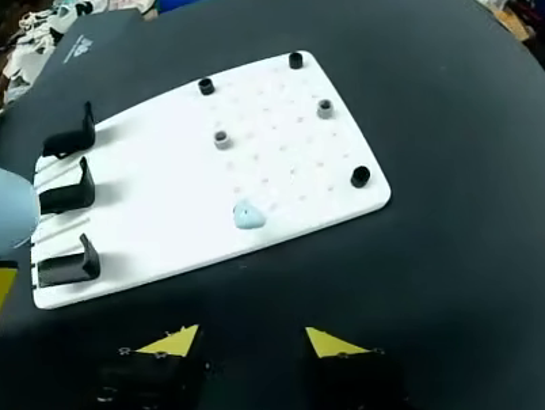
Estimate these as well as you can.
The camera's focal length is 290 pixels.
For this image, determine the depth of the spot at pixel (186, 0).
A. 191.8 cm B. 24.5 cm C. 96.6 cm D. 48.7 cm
C
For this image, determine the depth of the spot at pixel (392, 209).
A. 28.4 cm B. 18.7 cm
B
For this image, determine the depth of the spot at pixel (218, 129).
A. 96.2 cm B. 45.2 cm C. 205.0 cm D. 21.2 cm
D
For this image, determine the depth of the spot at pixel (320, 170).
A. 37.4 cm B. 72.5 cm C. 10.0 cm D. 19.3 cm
D
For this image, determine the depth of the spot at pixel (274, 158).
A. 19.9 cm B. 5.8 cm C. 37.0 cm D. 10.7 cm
A
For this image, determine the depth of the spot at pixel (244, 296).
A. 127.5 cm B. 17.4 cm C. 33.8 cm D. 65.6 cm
B
